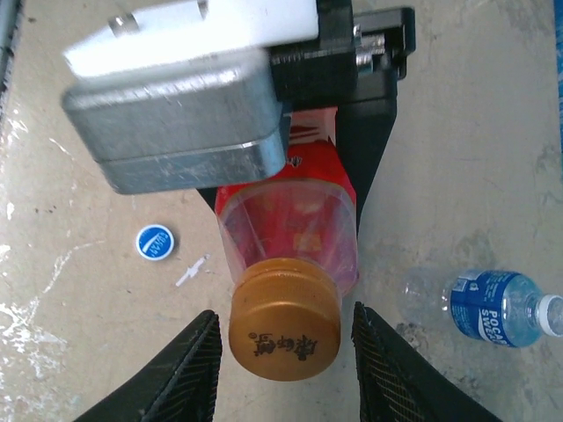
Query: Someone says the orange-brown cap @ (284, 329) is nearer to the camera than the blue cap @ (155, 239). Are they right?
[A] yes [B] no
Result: A
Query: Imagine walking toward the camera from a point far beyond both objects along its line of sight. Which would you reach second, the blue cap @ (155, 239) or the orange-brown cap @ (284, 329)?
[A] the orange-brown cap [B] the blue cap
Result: A
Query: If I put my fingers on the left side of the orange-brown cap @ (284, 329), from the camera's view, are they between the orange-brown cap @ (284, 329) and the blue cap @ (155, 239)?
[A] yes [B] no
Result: A
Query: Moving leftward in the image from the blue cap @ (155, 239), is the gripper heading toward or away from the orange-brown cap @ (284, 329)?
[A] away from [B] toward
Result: A
